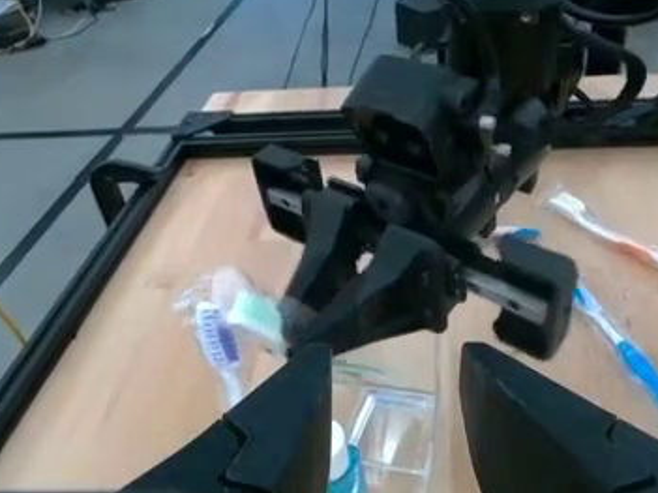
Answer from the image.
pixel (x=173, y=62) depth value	3360 millimeters
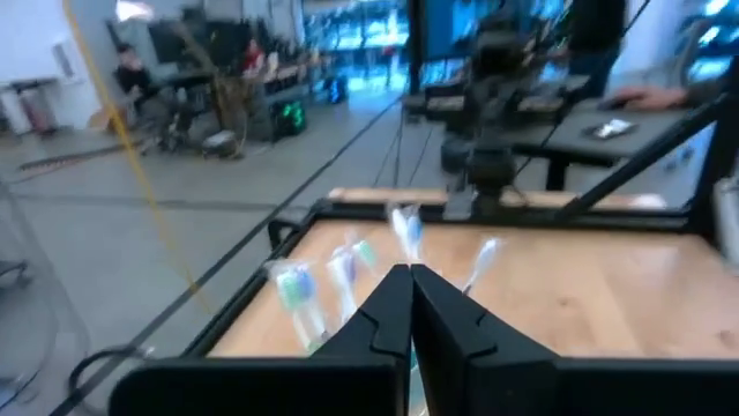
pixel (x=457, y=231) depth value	735 millimeters
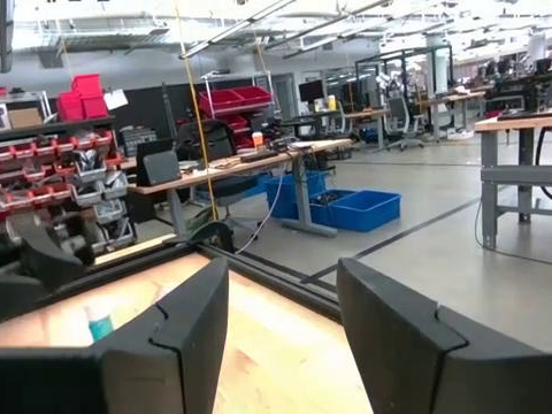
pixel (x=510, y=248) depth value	2461 millimeters
